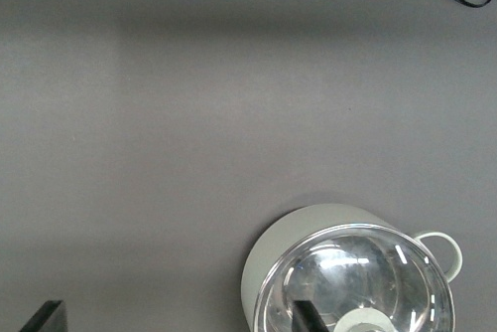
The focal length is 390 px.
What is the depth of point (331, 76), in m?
0.56
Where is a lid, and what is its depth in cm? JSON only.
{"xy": [376, 285], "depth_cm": 53.3}
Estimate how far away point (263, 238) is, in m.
0.55
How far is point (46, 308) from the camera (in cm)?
14.2
